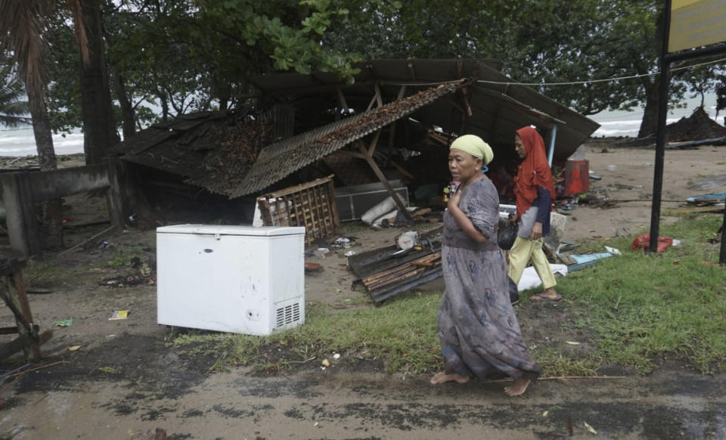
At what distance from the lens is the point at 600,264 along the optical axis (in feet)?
19.5

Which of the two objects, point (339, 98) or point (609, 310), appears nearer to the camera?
point (609, 310)

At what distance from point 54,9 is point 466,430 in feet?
23.0

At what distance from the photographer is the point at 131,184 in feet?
34.5

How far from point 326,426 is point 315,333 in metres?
1.31

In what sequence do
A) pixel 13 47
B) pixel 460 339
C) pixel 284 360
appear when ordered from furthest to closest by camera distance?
pixel 13 47
pixel 284 360
pixel 460 339

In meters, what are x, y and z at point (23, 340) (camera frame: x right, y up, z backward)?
(-2.72, -0.97, -4.07)

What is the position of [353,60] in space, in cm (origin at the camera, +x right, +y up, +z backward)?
(-16, 268, -857)

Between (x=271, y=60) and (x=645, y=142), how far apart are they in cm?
1536

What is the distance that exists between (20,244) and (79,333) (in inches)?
138

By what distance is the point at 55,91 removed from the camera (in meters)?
19.2

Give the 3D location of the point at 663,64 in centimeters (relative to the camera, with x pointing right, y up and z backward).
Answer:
(336, 174, -568)

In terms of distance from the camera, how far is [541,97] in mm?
9555

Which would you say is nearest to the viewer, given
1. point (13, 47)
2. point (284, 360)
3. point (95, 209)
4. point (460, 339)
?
point (460, 339)

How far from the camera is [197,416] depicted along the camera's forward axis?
3273 mm

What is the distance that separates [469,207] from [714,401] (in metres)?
1.96

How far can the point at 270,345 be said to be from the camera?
4234 mm

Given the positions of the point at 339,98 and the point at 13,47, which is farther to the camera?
the point at 339,98

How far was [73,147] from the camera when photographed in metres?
42.6

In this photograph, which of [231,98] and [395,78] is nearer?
[395,78]

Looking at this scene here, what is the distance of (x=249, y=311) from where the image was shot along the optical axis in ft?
14.2

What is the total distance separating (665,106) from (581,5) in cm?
1076

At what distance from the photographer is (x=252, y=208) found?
1056cm
